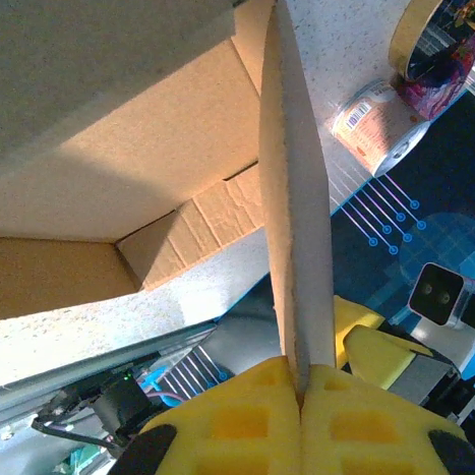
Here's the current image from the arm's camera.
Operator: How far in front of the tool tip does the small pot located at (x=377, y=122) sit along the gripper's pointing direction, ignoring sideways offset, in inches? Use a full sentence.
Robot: To be level with the small pot located at (x=377, y=122), the gripper must still advance 12.2in.
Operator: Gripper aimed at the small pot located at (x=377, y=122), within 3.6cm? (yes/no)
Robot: No
